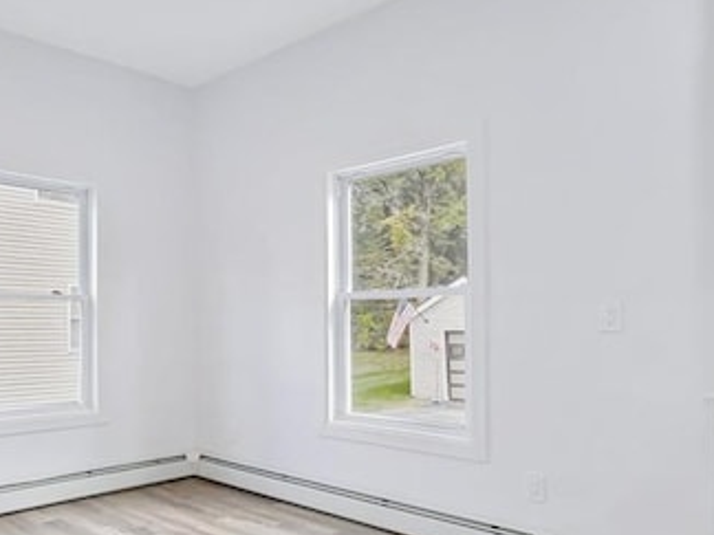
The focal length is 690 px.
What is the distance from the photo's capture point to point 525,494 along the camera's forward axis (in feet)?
10.8

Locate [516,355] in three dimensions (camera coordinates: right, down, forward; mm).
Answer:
(706, 414, 3357)

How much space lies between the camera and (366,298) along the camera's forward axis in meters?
4.06

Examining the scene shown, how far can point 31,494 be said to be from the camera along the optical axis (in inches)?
148

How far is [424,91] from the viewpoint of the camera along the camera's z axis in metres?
3.76

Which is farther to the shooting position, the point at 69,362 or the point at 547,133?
the point at 69,362

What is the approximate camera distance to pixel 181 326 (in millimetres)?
4804

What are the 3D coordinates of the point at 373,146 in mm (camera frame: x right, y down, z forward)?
(65, -665, 3962)

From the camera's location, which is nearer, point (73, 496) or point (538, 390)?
point (538, 390)

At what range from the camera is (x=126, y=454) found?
172 inches

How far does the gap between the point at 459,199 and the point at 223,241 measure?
1.77 meters

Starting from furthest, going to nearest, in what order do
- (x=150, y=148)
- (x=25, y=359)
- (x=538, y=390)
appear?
(x=150, y=148), (x=25, y=359), (x=538, y=390)

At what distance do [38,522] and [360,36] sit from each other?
3276 millimetres

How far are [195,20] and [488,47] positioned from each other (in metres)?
1.64

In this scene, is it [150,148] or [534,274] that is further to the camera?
[150,148]

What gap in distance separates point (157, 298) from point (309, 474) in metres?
1.61

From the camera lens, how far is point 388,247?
159 inches

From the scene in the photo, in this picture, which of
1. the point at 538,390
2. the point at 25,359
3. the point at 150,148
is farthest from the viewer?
the point at 150,148

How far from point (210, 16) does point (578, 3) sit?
1898 millimetres

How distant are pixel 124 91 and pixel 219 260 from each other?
1322mm

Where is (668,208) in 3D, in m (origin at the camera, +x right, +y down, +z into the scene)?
(1.18, -0.22, 3.00)

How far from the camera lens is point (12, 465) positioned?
3714 mm

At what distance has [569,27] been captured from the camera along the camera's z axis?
330cm
